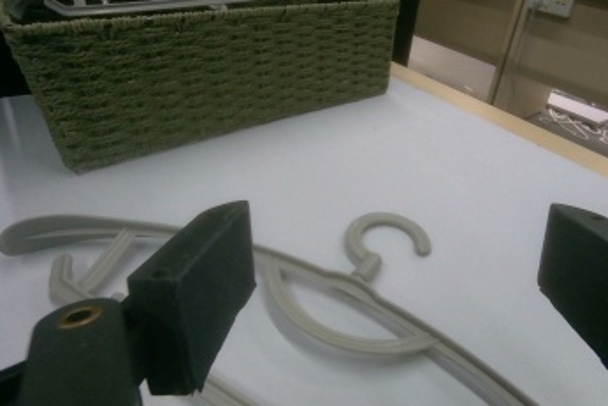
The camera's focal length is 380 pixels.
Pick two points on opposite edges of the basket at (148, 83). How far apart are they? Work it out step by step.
Physical span ~ 37.8 cm
Edges: (27, 78), (387, 83)
Apparent span = sqrt((387 - 27)**2 + (83 - 78)**2) = 360 px
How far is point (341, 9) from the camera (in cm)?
41.8
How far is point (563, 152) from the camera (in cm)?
46.0
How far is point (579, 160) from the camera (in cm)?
44.4
